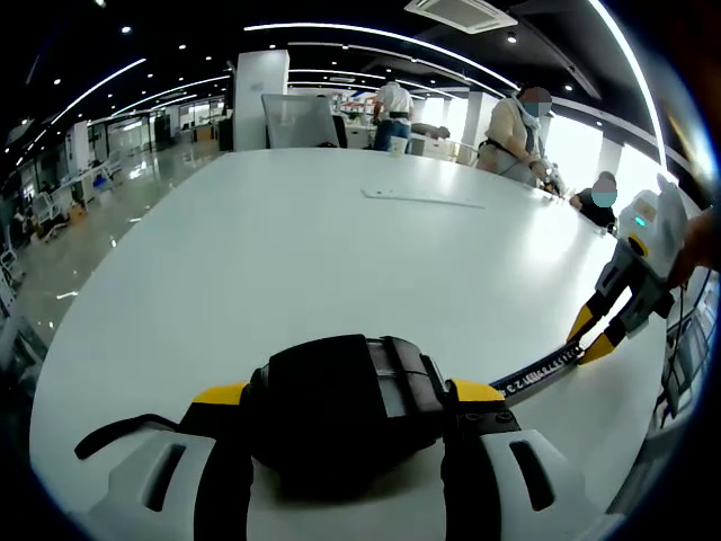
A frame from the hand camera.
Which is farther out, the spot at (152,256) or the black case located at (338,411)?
the spot at (152,256)
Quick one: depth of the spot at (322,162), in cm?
69.0 centimeters
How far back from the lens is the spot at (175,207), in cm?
36.0 centimeters
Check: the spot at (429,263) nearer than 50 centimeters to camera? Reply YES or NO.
YES
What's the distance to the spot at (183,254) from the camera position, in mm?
248 millimeters
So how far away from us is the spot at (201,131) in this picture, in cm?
332.0 centimeters
